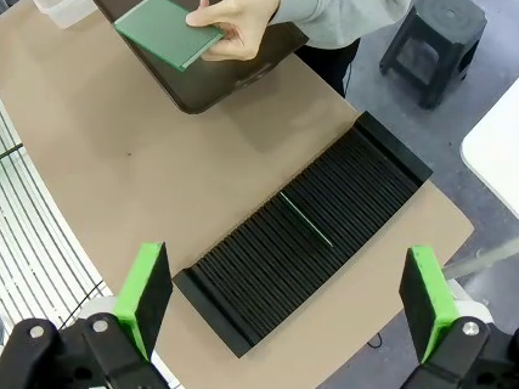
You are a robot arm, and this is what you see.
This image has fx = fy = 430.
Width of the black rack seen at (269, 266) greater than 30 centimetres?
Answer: nope
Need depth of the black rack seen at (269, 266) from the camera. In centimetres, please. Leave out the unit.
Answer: 73.6
